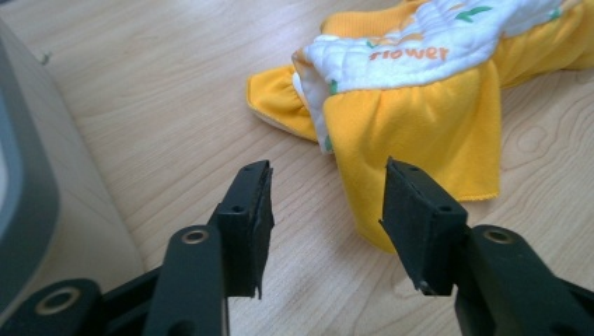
What's the range from the camera to the spot at [362, 205]? Answer: about 12.1 cm
depth from camera for the spot at [95, 291] Answer: about 5.7 cm
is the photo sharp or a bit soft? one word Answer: soft
For the garment near [420, 105] and the spot at [533, 53], whose distance to the camera is larger? Answer: the spot at [533, 53]
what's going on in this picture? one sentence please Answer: a black two-fingered gripper is held over a light wood surface near a small yellow and white piece of clothing, with part of a pale bin or box at the left edge.
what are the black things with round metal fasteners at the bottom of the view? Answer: the gripper's fingers
How far from the camera would you say the spot at [142, 178] is? Answer: about 19.6 cm
